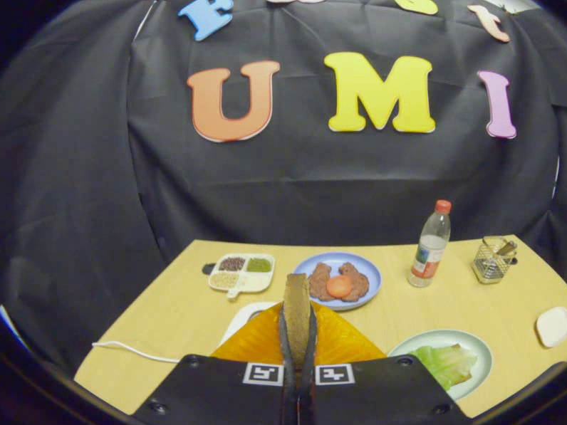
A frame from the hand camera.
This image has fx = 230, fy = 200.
Which of the two, the white divided tray near x=241, y=274 or the orange round slice near x=339, y=287, is further from the camera? Answer: white divided tray
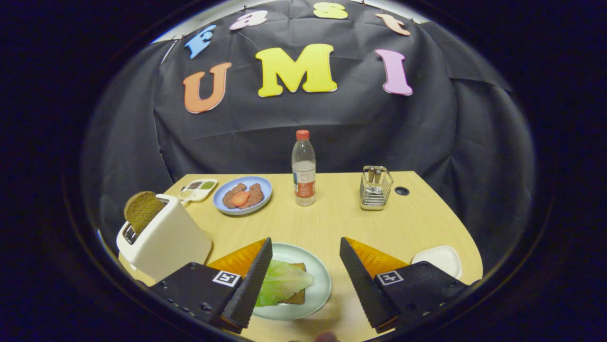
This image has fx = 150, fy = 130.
Which of the two, the point at x=190, y=124 or the point at x=315, y=242, is further from the camera? Answer: point at x=190, y=124
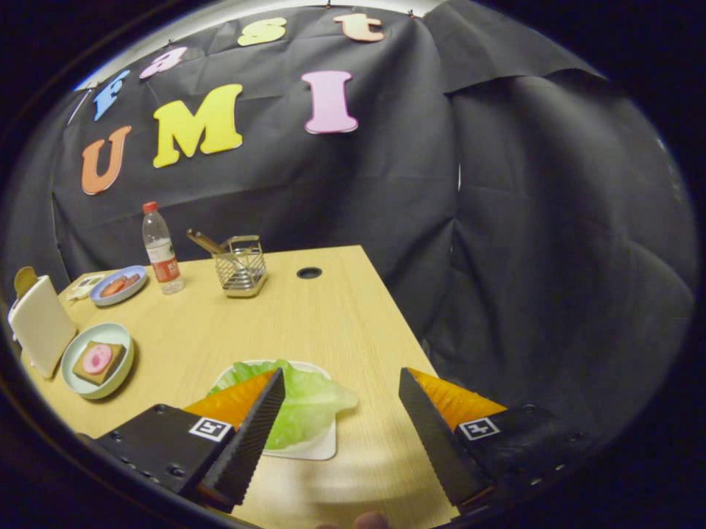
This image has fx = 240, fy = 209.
Which of the two, the greens near x=302, y=400 or the bottle near x=162, y=250, is further from the camera? Answer: bottle
